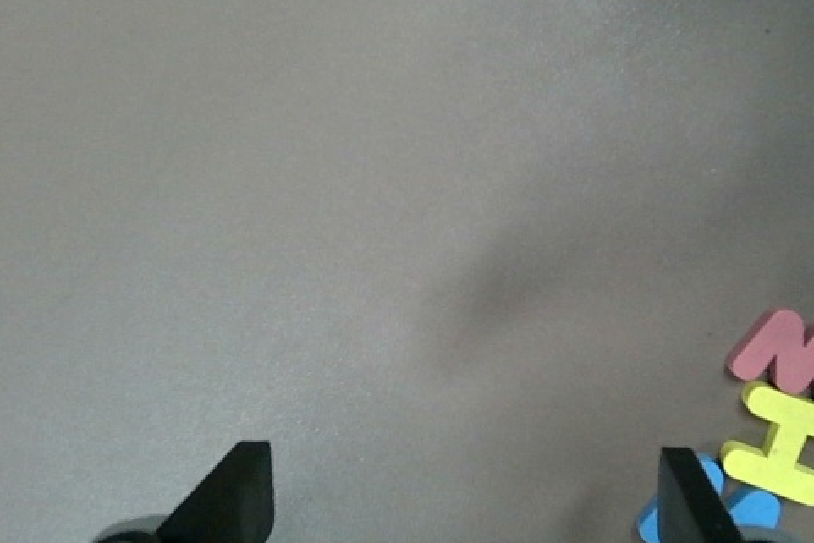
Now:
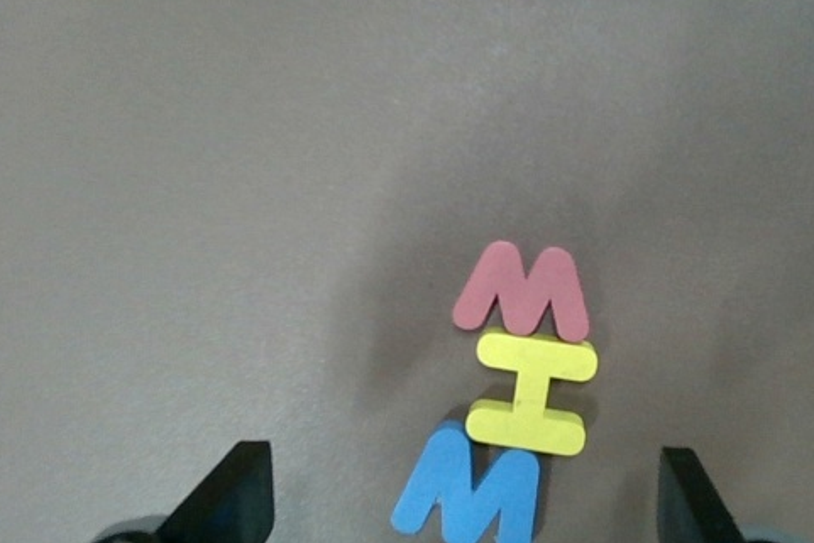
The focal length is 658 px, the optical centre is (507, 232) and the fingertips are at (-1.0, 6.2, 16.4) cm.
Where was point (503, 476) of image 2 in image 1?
[747, 511]
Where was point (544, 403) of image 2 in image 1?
[797, 456]
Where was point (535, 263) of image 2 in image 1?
out of view
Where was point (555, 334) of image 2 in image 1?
out of view
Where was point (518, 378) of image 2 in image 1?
[779, 430]
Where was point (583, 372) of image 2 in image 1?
out of view
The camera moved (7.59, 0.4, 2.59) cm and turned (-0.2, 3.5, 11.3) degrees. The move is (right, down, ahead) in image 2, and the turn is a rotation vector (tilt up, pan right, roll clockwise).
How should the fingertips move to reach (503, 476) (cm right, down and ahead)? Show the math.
In image 1: (747, 511)
Lens distortion: small
Corrected for the turn = (747, 511) rotated by (0.2, -3.5, -11.3) degrees = (750, 455)
Shift in x = 750 - 503 = 247 px
Pixels from centre = 750 - 507 = 243 px
Depth = (focal length × move right - pixels from centre × move ahead) / shift = (658 × 7.59 - 243 × 2.59) / 247 = (4994.22 - 629.37) / 247 = 4364.85 / 247 = 17.7 cm
Right of the camera = (x - centre x) × depth / focal length = (503 - 507) × 17.7 / 658 = -0.1 cm
Down from the camera = (y - centre y) × depth / focal length = (476 - 232) × 17.7 / 658 = 6.6 cm
Offset = (right, down, depth) - fingertips = (-0.1, 6.6, 17.7) - (-1.0, 6.2, 16.4) = (0.9, 0.4, 1.3) cm
Between the fingers? maybe
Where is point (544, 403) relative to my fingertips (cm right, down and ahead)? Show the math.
In image 1: (797, 456)
Lens distortion: small
Corrected for the turn = (797, 456) rotated by (0.2, -3.5, -11.3) degrees = (787, 392)
Shift in x = 787 - 544 = 243 px
Pixels from centre = 787 - 507 = 280 px
Depth = (focal length × move right - pixels from centre × move ahead) / shift = (658 × 7.59 - 280 × 2.59) / 243 = (4994.22 - 725.2) / 243 = 4269.02 / 243 = 17.6 cm
Right of the camera = (x - centre x) × depth / focal length = (544 - 507) × 17.6 / 658 = 1.0 cm
Down from the camera = (y - centre y) × depth / focal length = (403 - 232) × 17.6 / 658 = 4.6 cm
Offset = (right, down, depth) - fingertips = (1.0, 4.6, 17.6) - (-1.0, 6.2, 16.4) = (2.0, -1.6, 1.2) cm
Between the fingers? maybe
